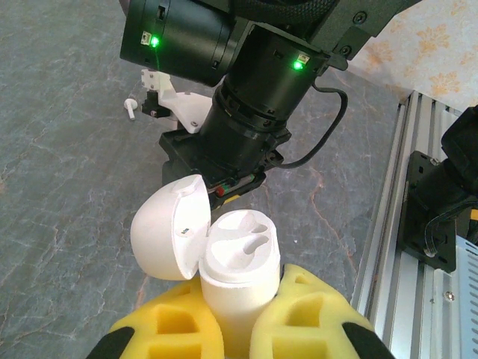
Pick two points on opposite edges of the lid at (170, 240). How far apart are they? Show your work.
Actual size: about 2.8 cm
Endpoints: (170, 183), (170, 280)
Size in the image = 280 - 183 = 97 px
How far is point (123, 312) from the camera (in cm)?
24.6
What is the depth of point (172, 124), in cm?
27.5
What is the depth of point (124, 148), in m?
0.35
